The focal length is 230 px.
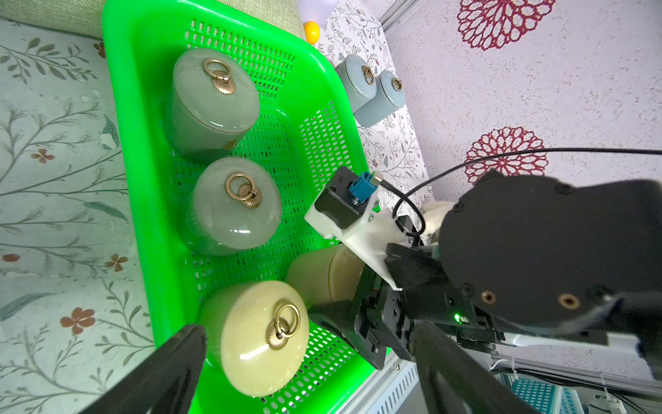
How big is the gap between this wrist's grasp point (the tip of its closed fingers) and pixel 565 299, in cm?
9.3

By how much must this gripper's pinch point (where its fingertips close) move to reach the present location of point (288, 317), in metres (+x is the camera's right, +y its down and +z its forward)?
(-0.023, 0.036, 0.094)

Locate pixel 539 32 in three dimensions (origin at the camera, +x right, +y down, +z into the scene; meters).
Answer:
(0.522, -0.374, 0.537)

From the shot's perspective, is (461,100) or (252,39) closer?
(252,39)

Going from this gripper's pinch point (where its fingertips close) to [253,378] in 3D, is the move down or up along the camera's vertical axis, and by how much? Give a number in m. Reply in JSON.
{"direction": "down", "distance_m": 0.065}

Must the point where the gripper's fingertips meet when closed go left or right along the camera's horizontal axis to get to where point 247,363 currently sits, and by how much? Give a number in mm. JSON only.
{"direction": "left", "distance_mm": 49}

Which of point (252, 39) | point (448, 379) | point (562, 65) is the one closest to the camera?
point (448, 379)

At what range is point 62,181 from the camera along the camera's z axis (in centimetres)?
19.7

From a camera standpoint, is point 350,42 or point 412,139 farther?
point 412,139

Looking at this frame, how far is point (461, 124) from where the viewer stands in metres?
0.674

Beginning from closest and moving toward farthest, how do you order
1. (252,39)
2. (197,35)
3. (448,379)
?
(448,379) → (197,35) → (252,39)

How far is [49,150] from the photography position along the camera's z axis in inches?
7.74

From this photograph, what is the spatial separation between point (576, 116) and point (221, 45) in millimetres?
726

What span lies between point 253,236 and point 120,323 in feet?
0.447

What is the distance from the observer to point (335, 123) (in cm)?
33.2

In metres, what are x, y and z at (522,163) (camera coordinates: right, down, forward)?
(0.524, -0.098, 0.584)

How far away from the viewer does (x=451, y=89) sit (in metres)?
0.683

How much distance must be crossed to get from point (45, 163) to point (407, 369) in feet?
1.798

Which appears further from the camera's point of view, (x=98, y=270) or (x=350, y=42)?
(x=350, y=42)

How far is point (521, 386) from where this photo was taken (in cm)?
62.6

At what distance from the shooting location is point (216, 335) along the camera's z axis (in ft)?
0.558

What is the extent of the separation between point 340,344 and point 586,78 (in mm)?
720

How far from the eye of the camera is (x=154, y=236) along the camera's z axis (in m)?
0.152

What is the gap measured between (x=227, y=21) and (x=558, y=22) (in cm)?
72.1

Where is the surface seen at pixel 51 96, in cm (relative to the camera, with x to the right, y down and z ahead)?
(-23.5, -9.1, 20.6)

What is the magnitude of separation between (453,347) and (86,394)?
0.262 m

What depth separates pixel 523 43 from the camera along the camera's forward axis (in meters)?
0.559
